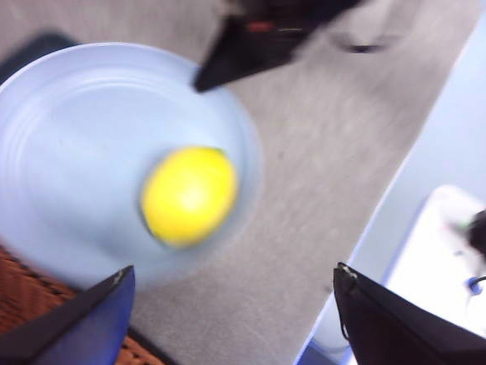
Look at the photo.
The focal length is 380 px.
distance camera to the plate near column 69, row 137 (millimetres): 280
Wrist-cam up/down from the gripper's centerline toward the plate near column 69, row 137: up
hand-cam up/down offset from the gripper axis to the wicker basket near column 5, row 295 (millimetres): down by 118
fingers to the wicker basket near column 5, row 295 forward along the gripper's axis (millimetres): 161
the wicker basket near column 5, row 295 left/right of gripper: left
